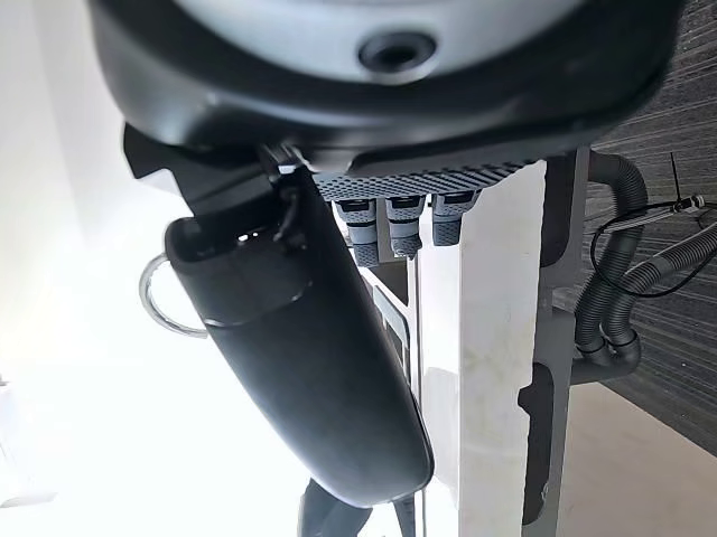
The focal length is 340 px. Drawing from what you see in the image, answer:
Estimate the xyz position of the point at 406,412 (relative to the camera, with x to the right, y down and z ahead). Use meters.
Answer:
(0.011, 0.030, 0.077)

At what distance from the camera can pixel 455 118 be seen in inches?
1.89

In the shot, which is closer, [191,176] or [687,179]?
[191,176]

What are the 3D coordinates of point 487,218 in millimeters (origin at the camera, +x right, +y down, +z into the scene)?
(86, -41, 221)

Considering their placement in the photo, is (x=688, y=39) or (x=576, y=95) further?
(x=688, y=39)

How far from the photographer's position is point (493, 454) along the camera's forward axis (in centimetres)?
26.4

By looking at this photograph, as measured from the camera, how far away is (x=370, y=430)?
7.2 centimetres

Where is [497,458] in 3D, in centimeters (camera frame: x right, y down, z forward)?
(11.1, 14.0, 26.5)

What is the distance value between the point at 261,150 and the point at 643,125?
42.43 inches

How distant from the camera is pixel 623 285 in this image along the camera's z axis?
58.6 cm

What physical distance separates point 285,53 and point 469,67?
23 millimetres

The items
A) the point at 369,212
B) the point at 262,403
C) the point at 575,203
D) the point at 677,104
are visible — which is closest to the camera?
the point at 262,403

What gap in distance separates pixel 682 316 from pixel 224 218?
1064 millimetres

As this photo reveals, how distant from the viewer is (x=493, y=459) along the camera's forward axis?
26.5 centimetres

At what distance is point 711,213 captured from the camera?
26.48 inches

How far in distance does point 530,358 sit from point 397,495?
20.2 cm

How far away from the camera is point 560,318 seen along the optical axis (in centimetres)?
40.0

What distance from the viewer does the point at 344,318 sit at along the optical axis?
6.3 centimetres

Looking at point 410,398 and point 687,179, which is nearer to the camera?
point 410,398

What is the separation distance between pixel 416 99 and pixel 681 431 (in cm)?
115.5

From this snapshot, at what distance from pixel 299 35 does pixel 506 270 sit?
0.724 feet

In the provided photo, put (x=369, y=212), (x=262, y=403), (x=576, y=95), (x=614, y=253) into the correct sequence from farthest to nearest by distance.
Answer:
(x=614, y=253), (x=369, y=212), (x=262, y=403), (x=576, y=95)

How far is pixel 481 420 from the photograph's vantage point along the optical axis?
258 mm
